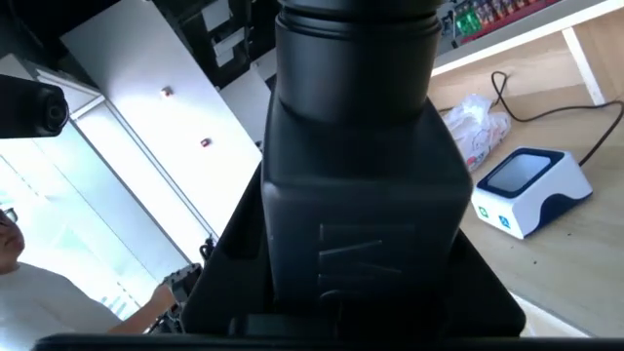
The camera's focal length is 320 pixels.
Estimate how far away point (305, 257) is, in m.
0.07
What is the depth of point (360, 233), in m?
0.06
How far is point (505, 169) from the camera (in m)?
0.45
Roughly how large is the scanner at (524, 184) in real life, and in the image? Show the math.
Physical span ≈ 10.8 cm
Endpoints: (506, 157), (550, 222)
Span in the image = √((550 - 506)² + (222 - 157)²) = 78 px
